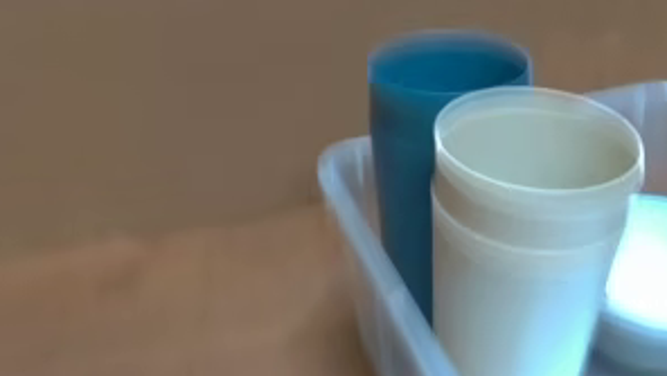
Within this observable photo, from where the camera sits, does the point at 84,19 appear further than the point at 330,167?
Yes

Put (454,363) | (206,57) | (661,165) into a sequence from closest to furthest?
1. (454,363)
2. (661,165)
3. (206,57)

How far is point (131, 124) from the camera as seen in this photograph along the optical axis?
1.956ft

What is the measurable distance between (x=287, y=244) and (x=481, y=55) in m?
0.266

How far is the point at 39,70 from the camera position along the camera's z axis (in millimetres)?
557

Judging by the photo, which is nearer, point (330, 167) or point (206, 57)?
point (330, 167)

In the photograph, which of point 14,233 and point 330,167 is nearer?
point 330,167

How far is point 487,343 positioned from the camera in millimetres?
356

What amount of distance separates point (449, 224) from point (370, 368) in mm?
197

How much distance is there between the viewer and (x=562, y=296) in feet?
1.085

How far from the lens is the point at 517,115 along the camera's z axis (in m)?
0.352

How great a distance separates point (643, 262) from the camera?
1.577 ft

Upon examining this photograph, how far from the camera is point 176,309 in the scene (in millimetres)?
562

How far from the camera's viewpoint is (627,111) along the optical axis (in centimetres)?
50.7

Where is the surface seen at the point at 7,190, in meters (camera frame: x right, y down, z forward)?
(-0.269, 0.001, 0.605)

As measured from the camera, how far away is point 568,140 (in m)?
0.351

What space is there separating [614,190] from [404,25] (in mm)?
333

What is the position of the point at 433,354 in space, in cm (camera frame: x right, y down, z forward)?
(4.3, 7.1, 32.3)

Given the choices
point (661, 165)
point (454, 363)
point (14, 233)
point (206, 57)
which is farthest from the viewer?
point (14, 233)

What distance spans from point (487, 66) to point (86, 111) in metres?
0.330

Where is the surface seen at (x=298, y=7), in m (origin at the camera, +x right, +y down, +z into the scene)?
(-0.028, -0.143, 0.571)

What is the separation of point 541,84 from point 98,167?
1.298 feet

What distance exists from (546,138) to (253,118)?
0.314 m
